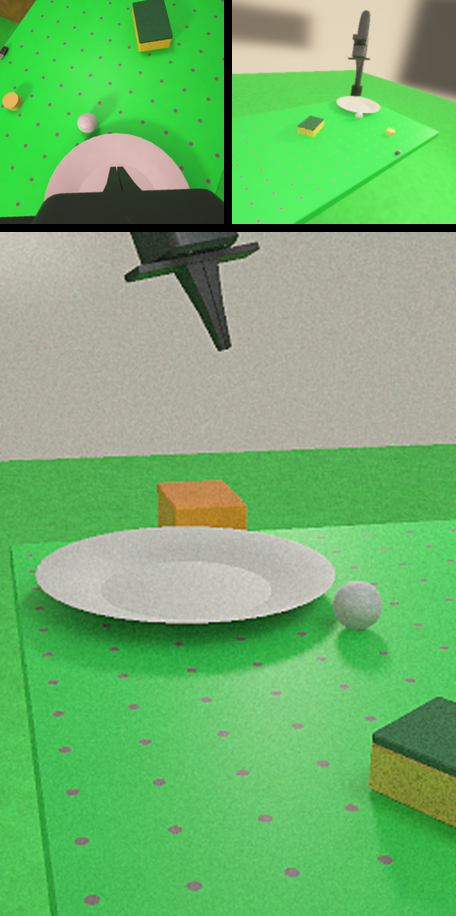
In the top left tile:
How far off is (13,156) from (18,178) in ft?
0.152

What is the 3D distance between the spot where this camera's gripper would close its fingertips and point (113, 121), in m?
0.239

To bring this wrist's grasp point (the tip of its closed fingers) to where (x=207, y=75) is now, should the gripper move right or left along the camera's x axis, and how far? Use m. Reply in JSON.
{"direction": "right", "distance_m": 0.199}

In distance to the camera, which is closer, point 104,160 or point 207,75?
point 104,160

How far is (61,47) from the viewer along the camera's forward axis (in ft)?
1.464

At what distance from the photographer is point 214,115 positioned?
1.199 ft

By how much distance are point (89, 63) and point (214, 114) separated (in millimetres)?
290

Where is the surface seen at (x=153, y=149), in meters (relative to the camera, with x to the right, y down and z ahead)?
(0.076, 0.070, 0.338)

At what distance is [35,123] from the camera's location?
0.398 meters

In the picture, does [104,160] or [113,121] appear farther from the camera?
[113,121]

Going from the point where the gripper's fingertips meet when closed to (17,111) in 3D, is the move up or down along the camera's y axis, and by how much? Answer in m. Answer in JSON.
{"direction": "up", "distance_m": 0.047}

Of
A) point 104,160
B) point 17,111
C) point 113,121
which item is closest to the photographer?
point 104,160

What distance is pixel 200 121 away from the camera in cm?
36.5

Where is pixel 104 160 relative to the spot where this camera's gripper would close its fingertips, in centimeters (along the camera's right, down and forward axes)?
(-1.8, 4.8, 21.1)

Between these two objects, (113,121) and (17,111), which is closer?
(113,121)

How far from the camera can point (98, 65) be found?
42.2 cm

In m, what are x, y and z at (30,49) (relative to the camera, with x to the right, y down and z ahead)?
(-0.204, -0.156, 0.454)

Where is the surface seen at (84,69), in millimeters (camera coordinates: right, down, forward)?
(-64, -99, 423)

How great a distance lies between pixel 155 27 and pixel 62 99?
0.834 feet

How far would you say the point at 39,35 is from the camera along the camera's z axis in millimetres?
463

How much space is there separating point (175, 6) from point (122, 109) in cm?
29.0

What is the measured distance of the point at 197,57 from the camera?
0.404 metres

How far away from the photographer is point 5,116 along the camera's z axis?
0.410 metres

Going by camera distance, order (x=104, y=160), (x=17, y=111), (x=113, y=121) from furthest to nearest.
1. (x=17, y=111)
2. (x=113, y=121)
3. (x=104, y=160)

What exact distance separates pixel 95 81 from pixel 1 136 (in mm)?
239

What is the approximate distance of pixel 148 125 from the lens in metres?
0.372

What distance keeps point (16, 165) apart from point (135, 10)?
420 mm
